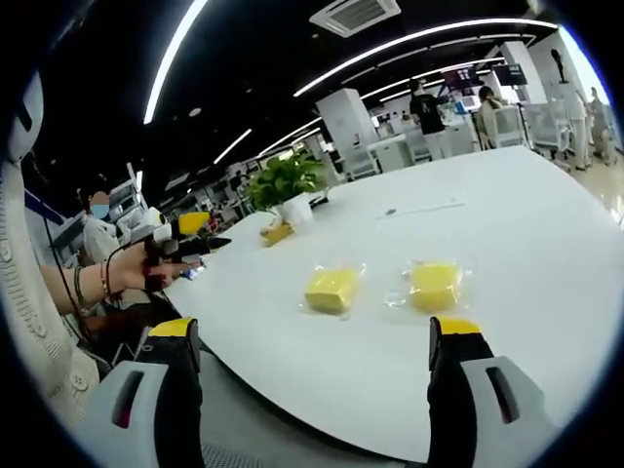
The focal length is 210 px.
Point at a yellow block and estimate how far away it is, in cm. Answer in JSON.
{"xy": [330, 292], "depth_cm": 35.1}
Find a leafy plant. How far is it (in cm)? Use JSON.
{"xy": [289, 177], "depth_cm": 85.7}
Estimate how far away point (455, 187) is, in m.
0.557
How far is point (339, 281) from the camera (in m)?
0.369
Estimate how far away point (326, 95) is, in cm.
500.3
